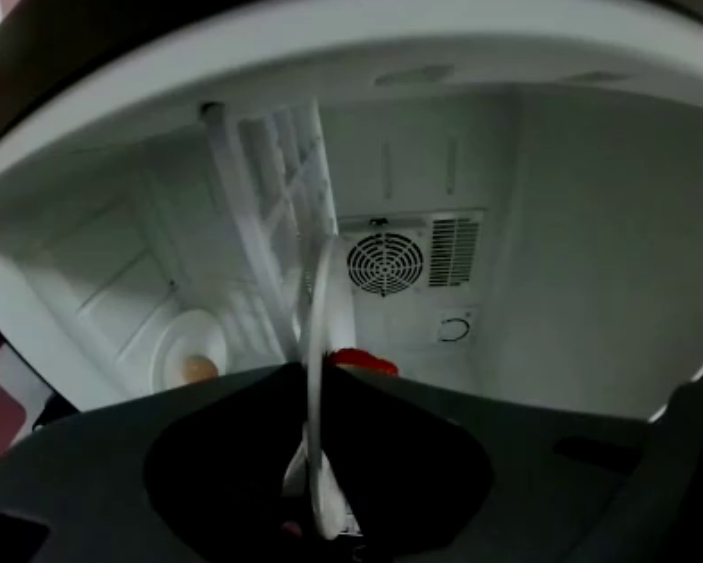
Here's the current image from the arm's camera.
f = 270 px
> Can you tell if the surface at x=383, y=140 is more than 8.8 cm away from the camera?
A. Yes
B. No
A
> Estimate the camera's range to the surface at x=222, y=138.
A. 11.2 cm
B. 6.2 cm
B
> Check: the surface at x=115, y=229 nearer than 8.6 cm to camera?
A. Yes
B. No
B
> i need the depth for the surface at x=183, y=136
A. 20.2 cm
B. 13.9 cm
A
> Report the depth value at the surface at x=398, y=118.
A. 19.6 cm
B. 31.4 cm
A
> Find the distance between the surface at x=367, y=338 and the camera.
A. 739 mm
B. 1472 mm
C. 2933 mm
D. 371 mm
D
